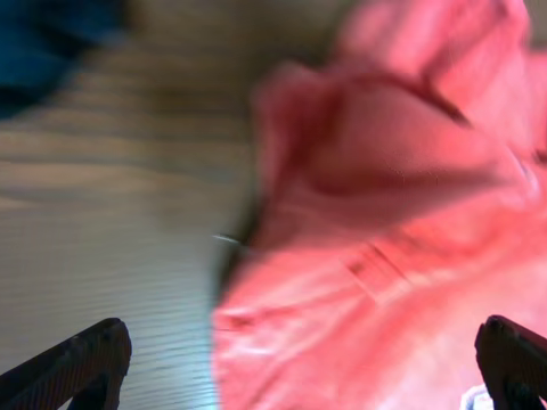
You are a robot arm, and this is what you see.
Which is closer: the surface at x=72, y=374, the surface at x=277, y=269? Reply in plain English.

In the depth comparison of the surface at x=72, y=374 and the surface at x=277, y=269, the closer one is the surface at x=72, y=374.

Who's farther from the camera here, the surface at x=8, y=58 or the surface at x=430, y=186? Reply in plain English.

Comparing the surface at x=8, y=58 with the surface at x=430, y=186, the object at greater depth is the surface at x=430, y=186.

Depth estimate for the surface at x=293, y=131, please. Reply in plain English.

Measured from the camera, the surface at x=293, y=131 is 212 mm away.

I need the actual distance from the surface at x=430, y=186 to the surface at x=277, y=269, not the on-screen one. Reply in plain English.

A string stretched from the surface at x=430, y=186 to the surface at x=277, y=269 would measure 92 mm.

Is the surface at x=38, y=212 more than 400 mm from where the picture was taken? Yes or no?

No.

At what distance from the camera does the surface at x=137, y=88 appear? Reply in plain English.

The estimated depth of the surface at x=137, y=88 from the camera is 208 mm.

